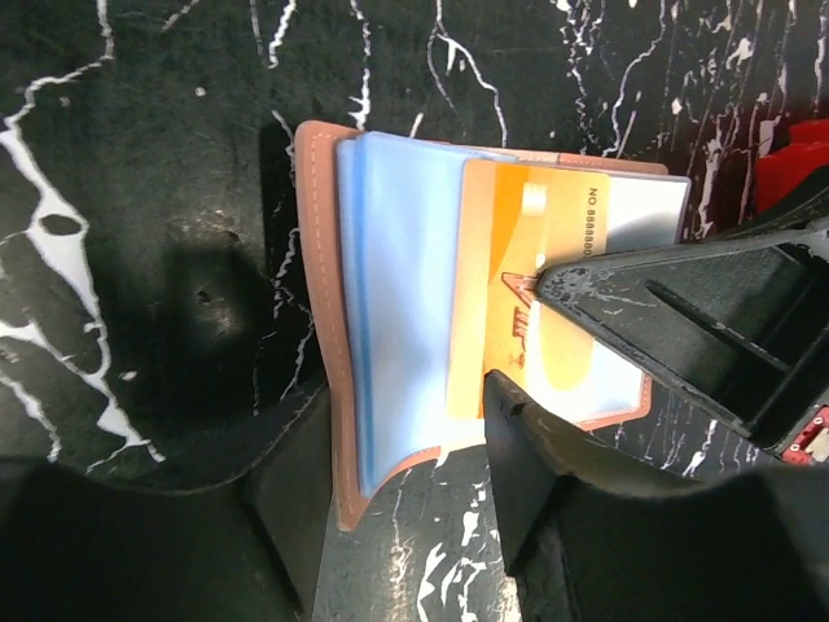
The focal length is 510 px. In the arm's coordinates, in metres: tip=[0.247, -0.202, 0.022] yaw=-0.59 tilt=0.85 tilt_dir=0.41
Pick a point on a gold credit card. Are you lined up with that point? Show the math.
Gold credit card: pixel (518, 259)
Where the gripper would land if it went straight down: (409, 380)
Offset right in the picture ≈ 0.042 m
Offset up in the picture ≈ 0.034 m
Picture right, in the arm's axes = (cos(yaw), sin(yaw)) = (cos(-0.59), sin(-0.59)) = (0.831, -0.556)
Picture up, in the arm's axes = (-sin(yaw), cos(yaw)) = (0.556, 0.831)
Move = offset right × picture right + offset up × picture up = 0.042 × (0.831, -0.556) + 0.034 × (0.556, 0.831) = (0.054, 0.005) m
New position = tip + move = (0.247, -0.202) + (0.054, 0.005) = (0.301, -0.197) m
Length of the move = √(0.054² + 0.005²) = 0.054 m
Lined up (within 0.02 m)? 0.054 ≥ 0.02, so no
